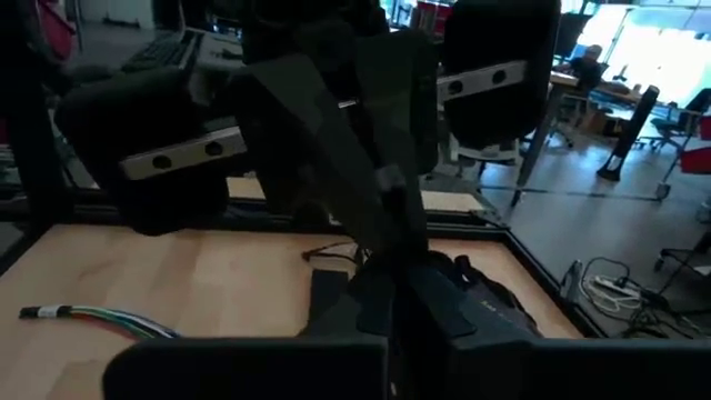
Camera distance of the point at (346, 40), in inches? I'd say 5.4 in.
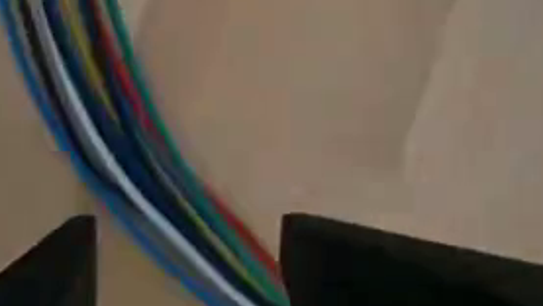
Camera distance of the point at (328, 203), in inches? I'd say 6.3 in.
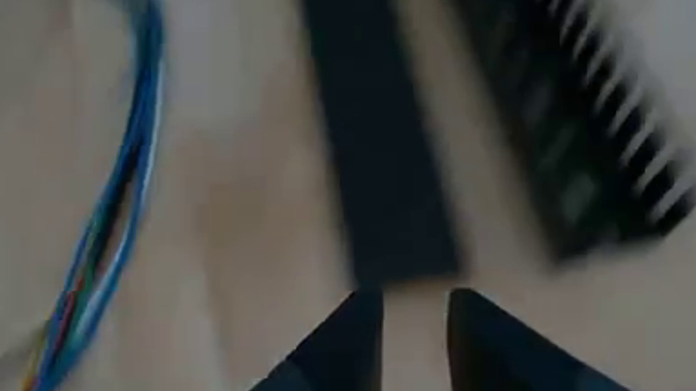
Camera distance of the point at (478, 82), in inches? I'd say 12.5 in.
